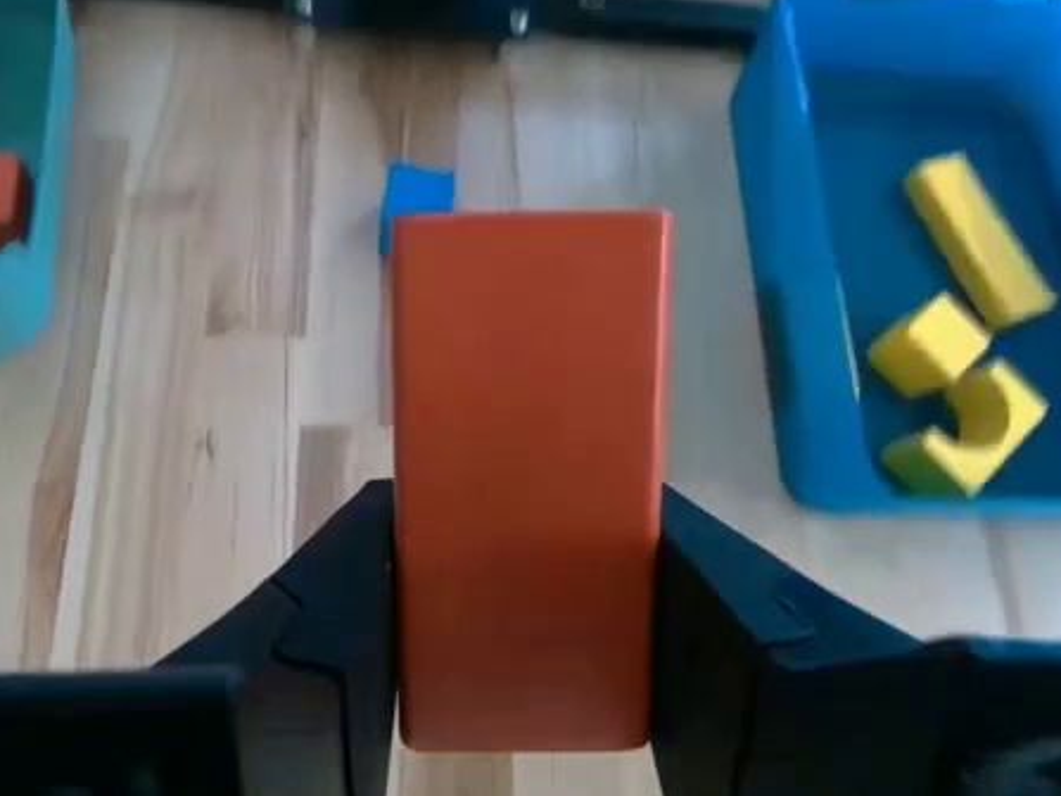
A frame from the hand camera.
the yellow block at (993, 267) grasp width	3.4cm
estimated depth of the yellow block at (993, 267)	37.7cm
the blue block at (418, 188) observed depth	33.9cm
